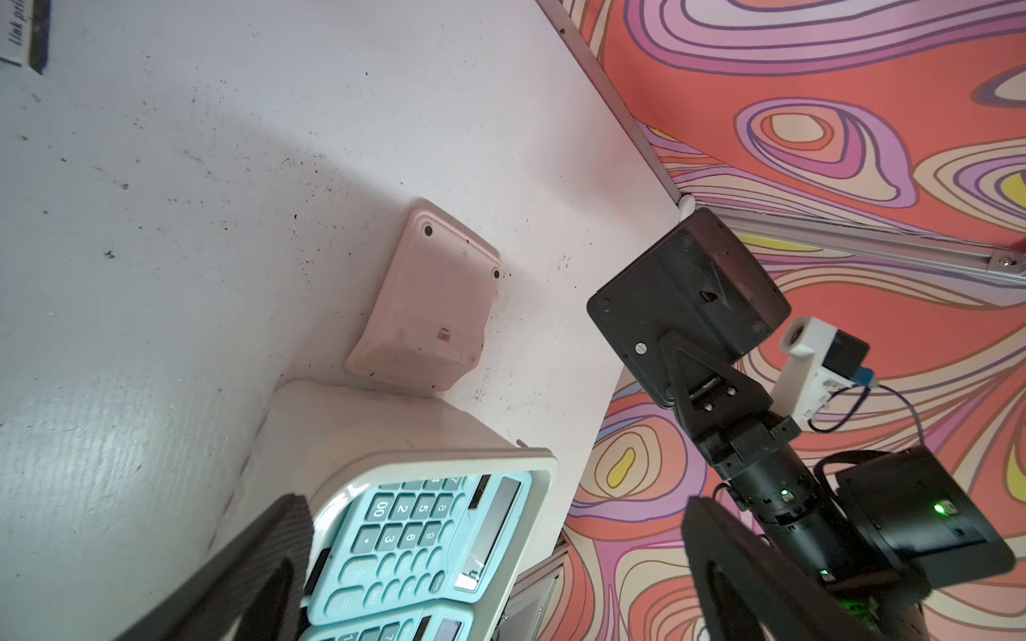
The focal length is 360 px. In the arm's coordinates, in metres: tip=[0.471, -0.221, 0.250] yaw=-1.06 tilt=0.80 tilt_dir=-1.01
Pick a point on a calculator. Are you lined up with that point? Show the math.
Calculator: at (422, 535)
Where the gripper would land if lowered straight down: (269, 287)
Offset right in the picture: about 0.031 m
Offset up in the picture: about -0.163 m
Picture right, in the arm's axes = (cos(yaw), sin(yaw)) = (cos(-1.06), sin(-1.06)) = (0.489, -0.872)
Picture up, in the arm's axes = (-sin(yaw), cos(yaw)) = (0.872, 0.489)
Move = offset right * picture right + offset up * picture up = 0.031 * (0.489, -0.872) + (-0.163) * (0.872, 0.489) = (-0.127, -0.107) m
New position = tip + move = (0.471, -0.221) + (-0.127, -0.107) = (0.344, -0.328) m
Length of the move = sqrt((-0.127)^2 + (-0.107)^2) = 0.166 m
Lined up (within 0.02 m)? 0.166 >= 0.02, so no
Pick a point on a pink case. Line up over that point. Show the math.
Pink case: at (422, 341)
Where the gripper would land if lowered straight down: (269, 287)
Offset right in the picture: about 0.090 m
Offset up in the picture: about -0.061 m
Picture right, in the arm's axes = (cos(yaw), sin(yaw)) = (cos(-1.06), sin(-1.06)) = (0.489, -0.872)
Picture up, in the arm's axes = (-sin(yaw), cos(yaw)) = (0.872, 0.489)
Move = offset right * picture right + offset up * picture up = 0.090 * (0.489, -0.872) + (-0.061) * (0.872, 0.489) = (-0.009, -0.108) m
New position = tip + move = (0.471, -0.221) + (-0.009, -0.108) = (0.462, -0.329) m
Length of the move = sqrt((-0.009)^2 + (-0.108)^2) = 0.108 m
Lined up before moving (within 0.02 m)? 0.108 >= 0.02, so no
